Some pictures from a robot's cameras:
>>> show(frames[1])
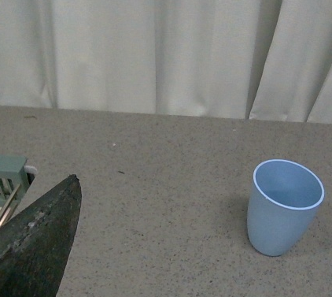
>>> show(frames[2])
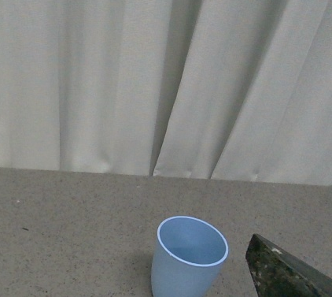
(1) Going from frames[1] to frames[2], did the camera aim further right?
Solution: yes
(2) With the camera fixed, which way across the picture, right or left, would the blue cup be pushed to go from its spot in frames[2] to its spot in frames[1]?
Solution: right
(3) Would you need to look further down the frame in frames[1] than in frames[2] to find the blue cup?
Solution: no
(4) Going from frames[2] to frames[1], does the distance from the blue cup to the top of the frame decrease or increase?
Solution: decrease
